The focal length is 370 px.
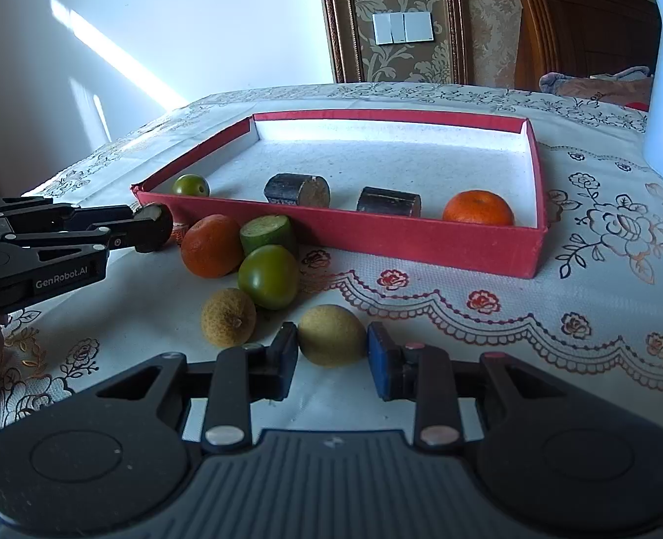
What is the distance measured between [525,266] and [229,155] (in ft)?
1.09

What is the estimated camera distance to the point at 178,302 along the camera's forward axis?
216 mm

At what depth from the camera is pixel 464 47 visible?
90.6 cm

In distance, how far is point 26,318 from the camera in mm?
217

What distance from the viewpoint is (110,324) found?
0.21m

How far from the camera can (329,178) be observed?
12.49 inches

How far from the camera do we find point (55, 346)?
0.19 m

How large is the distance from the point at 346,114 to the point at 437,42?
763 mm

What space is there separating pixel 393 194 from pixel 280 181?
84 millimetres

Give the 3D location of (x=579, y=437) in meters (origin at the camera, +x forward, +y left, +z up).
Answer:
(0.049, -0.043, -0.031)

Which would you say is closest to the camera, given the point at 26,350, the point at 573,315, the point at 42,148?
the point at 573,315

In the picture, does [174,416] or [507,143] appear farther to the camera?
[507,143]

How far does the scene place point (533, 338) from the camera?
0.16 m

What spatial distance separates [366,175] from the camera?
0.31 metres

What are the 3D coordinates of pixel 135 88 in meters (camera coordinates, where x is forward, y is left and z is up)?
(0.842, 0.563, 0.505)

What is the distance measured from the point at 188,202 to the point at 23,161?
111.4 cm

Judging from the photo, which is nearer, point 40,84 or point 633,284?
point 633,284

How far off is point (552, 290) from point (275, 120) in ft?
1.15

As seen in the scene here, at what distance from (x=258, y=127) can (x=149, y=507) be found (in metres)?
0.44

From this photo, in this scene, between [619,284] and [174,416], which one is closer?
[174,416]

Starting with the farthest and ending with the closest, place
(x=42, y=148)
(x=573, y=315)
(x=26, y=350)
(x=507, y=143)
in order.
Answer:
(x=42, y=148) → (x=507, y=143) → (x=26, y=350) → (x=573, y=315)

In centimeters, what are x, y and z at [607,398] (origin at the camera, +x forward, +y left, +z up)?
(12.2, -12.2, -6.0)

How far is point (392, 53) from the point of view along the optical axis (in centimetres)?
88.0
